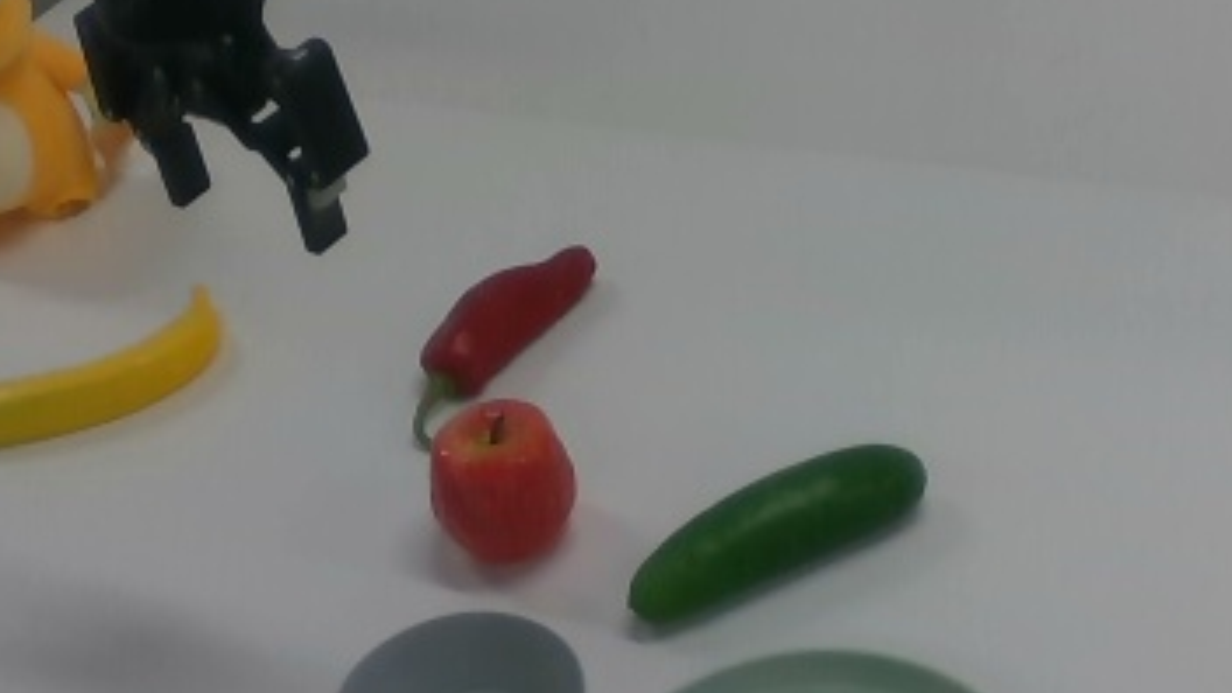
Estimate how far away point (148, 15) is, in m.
0.877
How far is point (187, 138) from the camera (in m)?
0.994
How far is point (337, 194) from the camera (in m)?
0.933
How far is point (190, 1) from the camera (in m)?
0.875
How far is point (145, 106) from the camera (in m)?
0.954
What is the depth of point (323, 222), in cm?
93.2
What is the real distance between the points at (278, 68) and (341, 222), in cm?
9.2
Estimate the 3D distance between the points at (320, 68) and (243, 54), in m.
0.034
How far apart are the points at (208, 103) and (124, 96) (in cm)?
8.9
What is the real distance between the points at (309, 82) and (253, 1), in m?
0.043
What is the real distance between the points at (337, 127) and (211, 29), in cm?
6.9
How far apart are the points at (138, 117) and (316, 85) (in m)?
0.124
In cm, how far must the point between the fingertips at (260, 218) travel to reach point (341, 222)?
5.6
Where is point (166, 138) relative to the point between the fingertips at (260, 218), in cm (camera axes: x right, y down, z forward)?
-4.4, -3.7, 0.5
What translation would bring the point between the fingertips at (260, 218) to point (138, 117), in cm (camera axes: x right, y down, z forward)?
-5.6, -4.7, -0.6
